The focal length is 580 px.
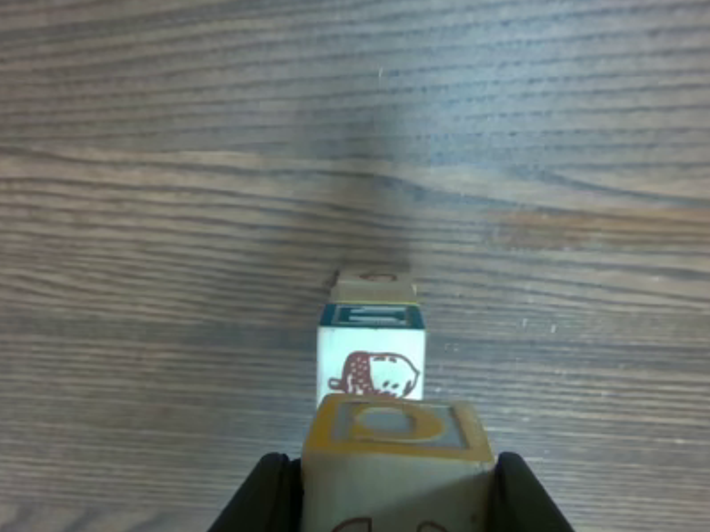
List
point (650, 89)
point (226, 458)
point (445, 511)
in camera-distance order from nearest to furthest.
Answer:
1. point (445, 511)
2. point (650, 89)
3. point (226, 458)

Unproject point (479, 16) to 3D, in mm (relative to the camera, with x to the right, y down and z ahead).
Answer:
(49, -98, 229)

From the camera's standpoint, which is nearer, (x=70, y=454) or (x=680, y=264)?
(x=680, y=264)

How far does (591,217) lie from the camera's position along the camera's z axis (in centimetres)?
23.9

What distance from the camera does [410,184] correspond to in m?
0.240

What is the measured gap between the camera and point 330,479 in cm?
8.3

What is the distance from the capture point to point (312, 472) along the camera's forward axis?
0.274ft

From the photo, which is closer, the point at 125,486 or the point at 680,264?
the point at 680,264

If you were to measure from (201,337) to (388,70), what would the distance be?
0.449 feet

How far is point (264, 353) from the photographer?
25.3cm

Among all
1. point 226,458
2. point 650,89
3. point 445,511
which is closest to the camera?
point 445,511

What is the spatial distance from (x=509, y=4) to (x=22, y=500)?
30.5 centimetres

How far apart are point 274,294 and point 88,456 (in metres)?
0.116

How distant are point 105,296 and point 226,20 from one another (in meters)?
0.125

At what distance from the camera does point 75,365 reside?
0.843 ft

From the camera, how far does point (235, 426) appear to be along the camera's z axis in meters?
0.259

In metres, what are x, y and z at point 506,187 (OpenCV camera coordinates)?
(0.063, -0.032, 0.239)

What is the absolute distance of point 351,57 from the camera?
234mm

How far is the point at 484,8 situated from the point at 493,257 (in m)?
0.099

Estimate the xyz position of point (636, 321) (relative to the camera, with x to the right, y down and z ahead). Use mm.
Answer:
(122, 24, 245)

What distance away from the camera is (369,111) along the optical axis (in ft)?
0.775

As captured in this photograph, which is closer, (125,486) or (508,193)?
(508,193)
